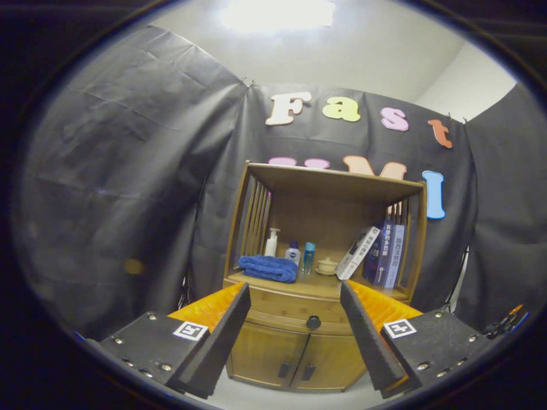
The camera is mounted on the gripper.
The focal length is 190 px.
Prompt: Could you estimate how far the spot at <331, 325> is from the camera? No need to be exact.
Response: 38 centimeters.

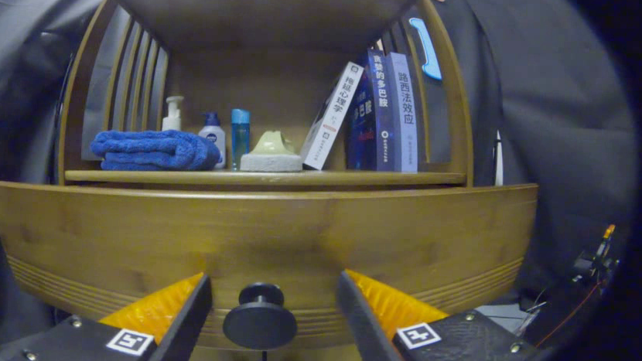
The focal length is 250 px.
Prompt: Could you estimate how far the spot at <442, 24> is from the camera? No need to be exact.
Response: 30 centimeters.

